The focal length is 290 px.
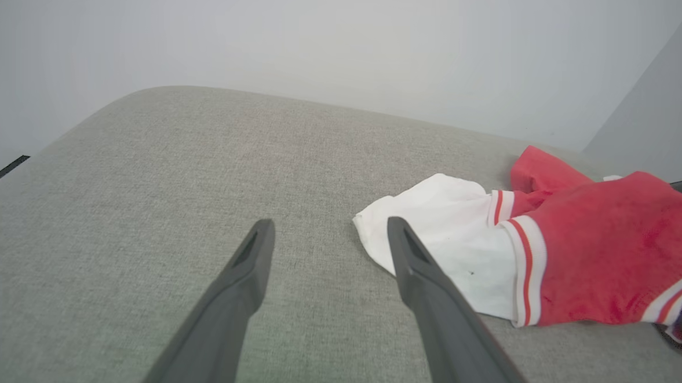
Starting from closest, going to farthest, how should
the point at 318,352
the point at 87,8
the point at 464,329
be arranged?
1. the point at 464,329
2. the point at 318,352
3. the point at 87,8

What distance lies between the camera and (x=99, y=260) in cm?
17.4

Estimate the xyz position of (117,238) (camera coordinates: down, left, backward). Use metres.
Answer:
(0.032, 0.152, -0.186)

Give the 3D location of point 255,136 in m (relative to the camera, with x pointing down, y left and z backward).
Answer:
(-0.059, 0.092, -0.298)

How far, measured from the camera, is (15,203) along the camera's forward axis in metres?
0.204

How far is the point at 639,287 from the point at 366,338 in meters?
0.172

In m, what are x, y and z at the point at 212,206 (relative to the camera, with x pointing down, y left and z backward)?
(0.012, 0.099, -0.217)

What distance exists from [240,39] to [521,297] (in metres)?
0.560

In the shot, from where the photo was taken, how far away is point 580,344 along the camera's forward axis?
0.592 feet

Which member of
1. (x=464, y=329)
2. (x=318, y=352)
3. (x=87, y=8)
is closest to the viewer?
(x=464, y=329)

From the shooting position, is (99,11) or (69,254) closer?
(69,254)

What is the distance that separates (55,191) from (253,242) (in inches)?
9.50

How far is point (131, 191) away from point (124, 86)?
1.630 feet

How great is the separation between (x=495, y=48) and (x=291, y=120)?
1.410 feet

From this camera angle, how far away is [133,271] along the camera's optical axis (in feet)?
0.563

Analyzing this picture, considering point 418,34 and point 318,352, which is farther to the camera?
point 418,34

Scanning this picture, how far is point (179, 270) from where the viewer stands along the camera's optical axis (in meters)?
0.176

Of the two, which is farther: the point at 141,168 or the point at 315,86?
the point at 315,86

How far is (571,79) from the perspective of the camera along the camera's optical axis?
0.552m

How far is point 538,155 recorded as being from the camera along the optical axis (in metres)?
0.305

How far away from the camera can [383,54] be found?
0.522 meters

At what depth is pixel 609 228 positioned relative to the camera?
173 mm

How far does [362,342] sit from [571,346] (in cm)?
13.4
